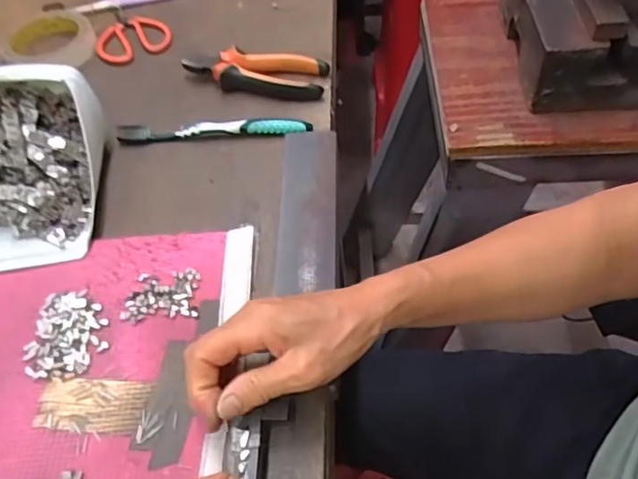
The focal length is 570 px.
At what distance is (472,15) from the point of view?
2.339ft

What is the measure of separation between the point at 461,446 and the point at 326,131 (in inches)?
13.02

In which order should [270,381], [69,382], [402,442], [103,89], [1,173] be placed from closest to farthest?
[270,381] < [69,382] < [1,173] < [402,442] < [103,89]

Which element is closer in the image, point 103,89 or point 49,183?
point 49,183

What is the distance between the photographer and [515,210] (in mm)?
654

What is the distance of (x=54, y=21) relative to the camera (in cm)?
70.1

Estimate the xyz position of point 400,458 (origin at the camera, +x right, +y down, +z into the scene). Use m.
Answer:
(0.083, 0.221, 0.570)

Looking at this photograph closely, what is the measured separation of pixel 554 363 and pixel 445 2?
0.483 meters

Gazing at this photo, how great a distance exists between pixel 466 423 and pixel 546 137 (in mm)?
300

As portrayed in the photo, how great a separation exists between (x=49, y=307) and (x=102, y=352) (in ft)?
0.200

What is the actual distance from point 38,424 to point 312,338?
0.671 ft

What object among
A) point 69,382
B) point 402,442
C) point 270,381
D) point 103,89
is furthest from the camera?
point 103,89

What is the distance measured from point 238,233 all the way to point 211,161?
0.348 feet

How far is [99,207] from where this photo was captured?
50.7 centimetres

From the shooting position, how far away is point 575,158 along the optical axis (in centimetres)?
58.7

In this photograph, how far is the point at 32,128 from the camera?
0.514 m

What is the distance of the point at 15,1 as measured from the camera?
77.7 centimetres

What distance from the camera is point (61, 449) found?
1.269 feet

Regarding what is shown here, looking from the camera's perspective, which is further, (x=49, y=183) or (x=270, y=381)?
(x=49, y=183)

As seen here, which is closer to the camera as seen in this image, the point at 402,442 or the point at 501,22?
the point at 402,442

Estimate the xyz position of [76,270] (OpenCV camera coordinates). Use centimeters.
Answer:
(-19.5, 2.5, 47.3)

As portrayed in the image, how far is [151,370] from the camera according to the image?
41.5 centimetres

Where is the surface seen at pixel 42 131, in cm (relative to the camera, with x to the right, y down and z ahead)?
(-24.2, -9.5, 51.8)
